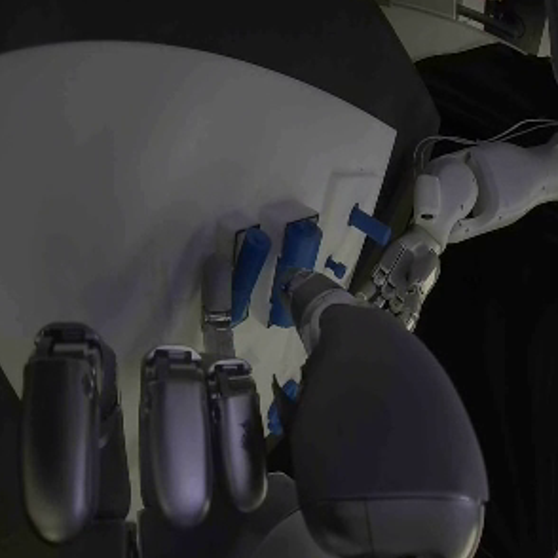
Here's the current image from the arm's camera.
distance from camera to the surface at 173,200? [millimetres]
110 millimeters
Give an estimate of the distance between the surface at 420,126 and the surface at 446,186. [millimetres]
122 millimeters
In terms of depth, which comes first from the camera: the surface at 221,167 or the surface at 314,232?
the surface at 221,167
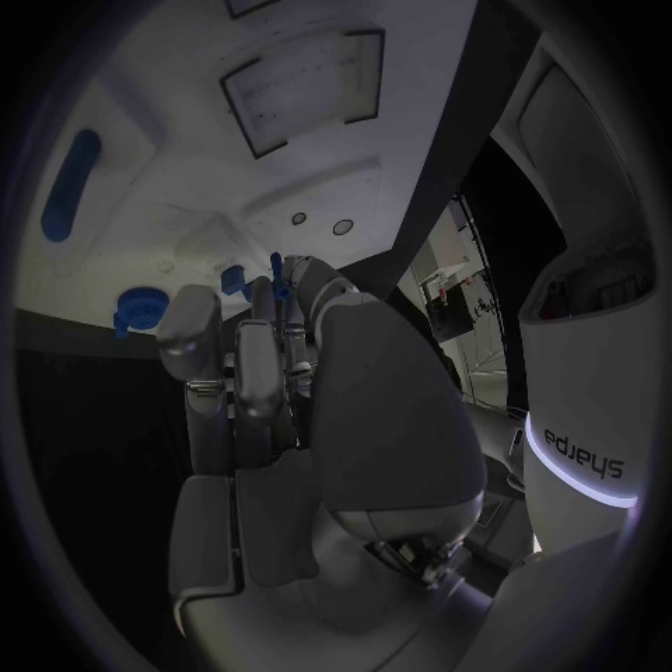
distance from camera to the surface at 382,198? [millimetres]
165 millimeters
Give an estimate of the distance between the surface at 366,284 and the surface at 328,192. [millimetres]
285 millimeters
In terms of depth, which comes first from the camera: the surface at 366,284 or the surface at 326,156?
the surface at 326,156
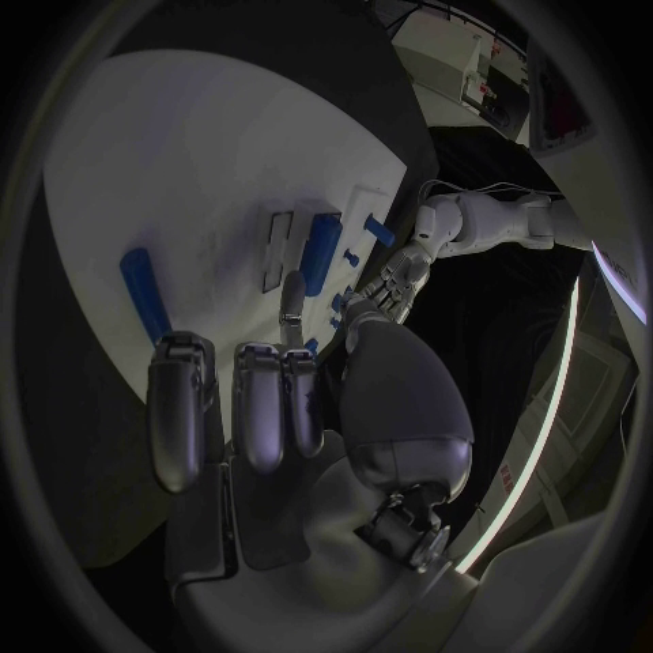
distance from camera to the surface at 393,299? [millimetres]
356 millimeters
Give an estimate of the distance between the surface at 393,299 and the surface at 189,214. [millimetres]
355 millimeters
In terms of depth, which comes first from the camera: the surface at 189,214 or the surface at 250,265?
the surface at 189,214
